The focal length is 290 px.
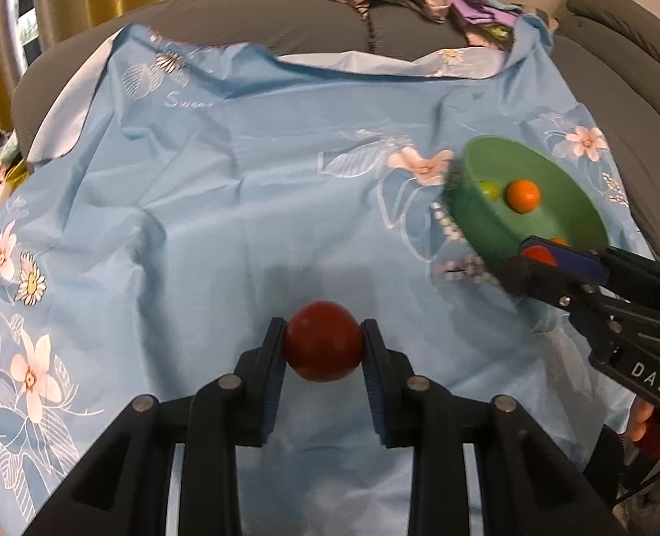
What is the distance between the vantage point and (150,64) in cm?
33.4

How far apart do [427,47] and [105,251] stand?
69.0 cm

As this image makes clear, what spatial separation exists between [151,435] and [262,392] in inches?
1.35

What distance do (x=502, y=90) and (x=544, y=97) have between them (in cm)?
13.5

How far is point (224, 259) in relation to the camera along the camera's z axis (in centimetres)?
25.3

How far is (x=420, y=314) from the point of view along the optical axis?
0.777 ft

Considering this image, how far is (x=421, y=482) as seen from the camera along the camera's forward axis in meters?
0.05

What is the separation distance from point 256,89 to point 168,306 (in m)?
0.41

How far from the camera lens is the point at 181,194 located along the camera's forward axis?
0.832 ft

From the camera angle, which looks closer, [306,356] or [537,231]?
[306,356]

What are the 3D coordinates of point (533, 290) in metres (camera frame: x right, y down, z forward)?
(0.096, 0.012, 0.113)

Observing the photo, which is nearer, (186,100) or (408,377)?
(408,377)

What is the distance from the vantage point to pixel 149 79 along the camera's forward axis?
345 millimetres

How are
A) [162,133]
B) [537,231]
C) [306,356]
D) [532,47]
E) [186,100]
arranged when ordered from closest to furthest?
[306,356]
[537,231]
[162,133]
[186,100]
[532,47]

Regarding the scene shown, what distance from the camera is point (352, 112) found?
0.42m

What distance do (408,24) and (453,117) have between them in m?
0.27

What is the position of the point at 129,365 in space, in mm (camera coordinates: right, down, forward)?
(-145, 73, 169)

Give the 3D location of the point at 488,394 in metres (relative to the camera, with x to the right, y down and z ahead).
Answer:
(0.114, 0.092, 0.174)

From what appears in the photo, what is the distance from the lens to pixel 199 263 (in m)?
0.25

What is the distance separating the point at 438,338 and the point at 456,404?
0.543 feet

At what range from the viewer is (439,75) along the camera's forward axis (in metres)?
0.50

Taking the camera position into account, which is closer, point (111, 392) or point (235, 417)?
point (235, 417)

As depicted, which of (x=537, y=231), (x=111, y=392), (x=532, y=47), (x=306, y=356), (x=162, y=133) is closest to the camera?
(x=306, y=356)
